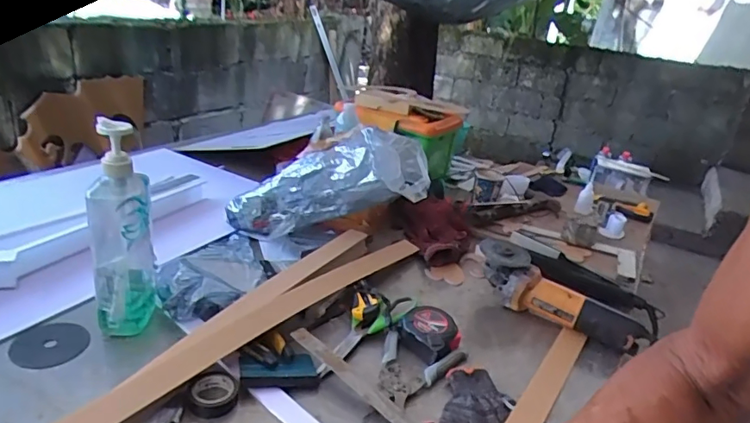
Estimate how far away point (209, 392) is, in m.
0.612
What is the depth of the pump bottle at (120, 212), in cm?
67.4
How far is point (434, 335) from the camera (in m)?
0.749
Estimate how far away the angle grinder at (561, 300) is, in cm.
85.7
